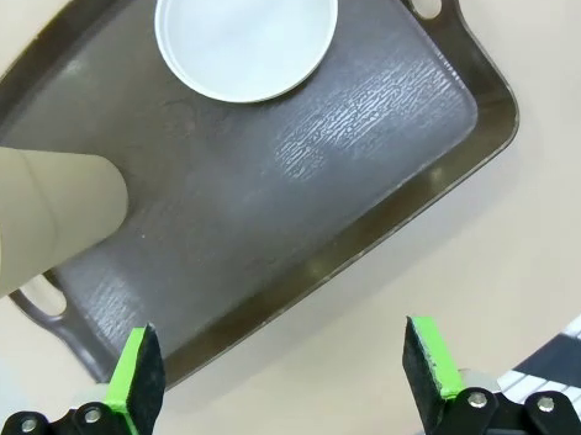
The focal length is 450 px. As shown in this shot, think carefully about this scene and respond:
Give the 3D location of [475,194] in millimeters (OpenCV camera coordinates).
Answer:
(136, -17, 310)

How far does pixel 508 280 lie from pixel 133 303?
0.983ft

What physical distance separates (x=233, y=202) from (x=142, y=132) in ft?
0.313

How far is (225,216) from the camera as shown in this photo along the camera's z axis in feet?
1.102

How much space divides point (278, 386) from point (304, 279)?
92mm

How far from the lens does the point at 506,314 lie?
314 millimetres

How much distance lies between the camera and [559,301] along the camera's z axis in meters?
0.306

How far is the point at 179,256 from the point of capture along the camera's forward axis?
34.3cm

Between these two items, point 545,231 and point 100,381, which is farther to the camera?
point 100,381

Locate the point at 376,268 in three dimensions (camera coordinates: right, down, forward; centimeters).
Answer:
(6.3, 3.7, 32.2)

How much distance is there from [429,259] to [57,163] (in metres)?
0.266

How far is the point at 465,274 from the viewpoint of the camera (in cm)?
31.6

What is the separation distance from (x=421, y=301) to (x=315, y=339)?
0.281ft

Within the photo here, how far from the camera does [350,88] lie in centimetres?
31.5

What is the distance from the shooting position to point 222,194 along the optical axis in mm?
335

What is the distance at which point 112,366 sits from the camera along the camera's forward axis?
35.8cm

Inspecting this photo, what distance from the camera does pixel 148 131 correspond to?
34.1 centimetres

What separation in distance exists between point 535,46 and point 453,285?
0.655 ft

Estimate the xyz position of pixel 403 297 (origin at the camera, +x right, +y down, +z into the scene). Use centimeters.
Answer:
(8.4, 6.0, 32.4)

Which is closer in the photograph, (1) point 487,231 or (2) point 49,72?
(1) point 487,231
